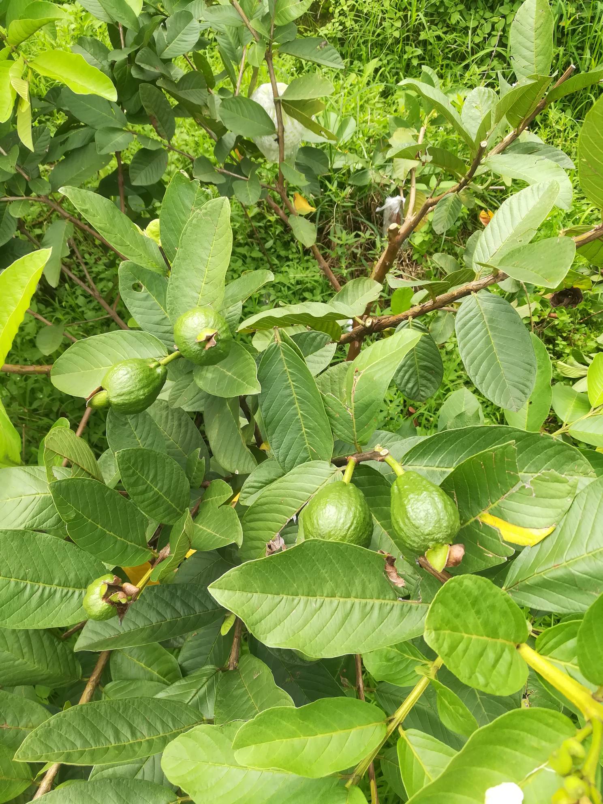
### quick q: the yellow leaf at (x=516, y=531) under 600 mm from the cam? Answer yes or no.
yes

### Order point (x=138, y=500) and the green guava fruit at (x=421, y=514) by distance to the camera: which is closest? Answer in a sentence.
Comparing point (x=138, y=500) and the green guava fruit at (x=421, y=514), the smaller distance from the camera belongs to the green guava fruit at (x=421, y=514).

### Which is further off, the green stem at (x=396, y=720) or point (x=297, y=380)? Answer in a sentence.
Given the green stem at (x=396, y=720) and point (x=297, y=380), the farther one from the lens is point (x=297, y=380).

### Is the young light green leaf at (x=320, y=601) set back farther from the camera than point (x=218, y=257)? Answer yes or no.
no

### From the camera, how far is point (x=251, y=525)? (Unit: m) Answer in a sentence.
In this image, the depth of point (x=251, y=525) is roughly 0.463 m.

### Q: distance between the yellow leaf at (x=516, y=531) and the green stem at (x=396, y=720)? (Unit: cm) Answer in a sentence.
The green stem at (x=396, y=720) lies at a distance from the yellow leaf at (x=516, y=531) of about 12.5 cm.

